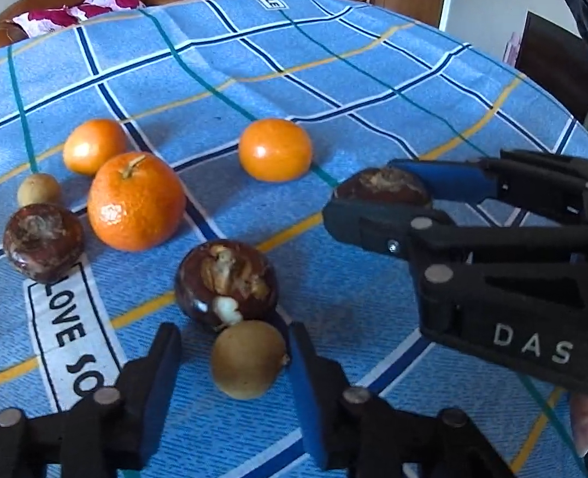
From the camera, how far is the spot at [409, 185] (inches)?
5.3
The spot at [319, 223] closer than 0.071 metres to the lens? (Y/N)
N
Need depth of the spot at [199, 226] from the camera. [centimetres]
16.0
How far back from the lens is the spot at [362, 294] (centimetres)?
14.5
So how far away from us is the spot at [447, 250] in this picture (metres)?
0.087
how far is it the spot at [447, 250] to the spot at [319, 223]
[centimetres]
8.9
